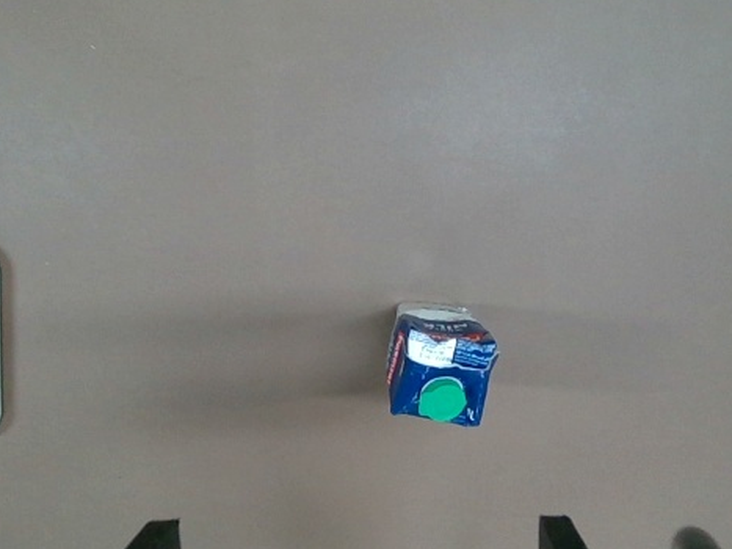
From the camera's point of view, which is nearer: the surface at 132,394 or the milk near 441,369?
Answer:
The milk near 441,369
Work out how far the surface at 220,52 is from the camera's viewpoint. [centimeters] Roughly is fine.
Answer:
61cm
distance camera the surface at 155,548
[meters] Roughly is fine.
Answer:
0.13m
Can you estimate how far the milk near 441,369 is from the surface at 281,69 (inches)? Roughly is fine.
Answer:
14in
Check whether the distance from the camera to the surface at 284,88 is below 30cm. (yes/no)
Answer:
No
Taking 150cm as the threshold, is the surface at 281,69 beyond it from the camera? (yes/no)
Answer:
No
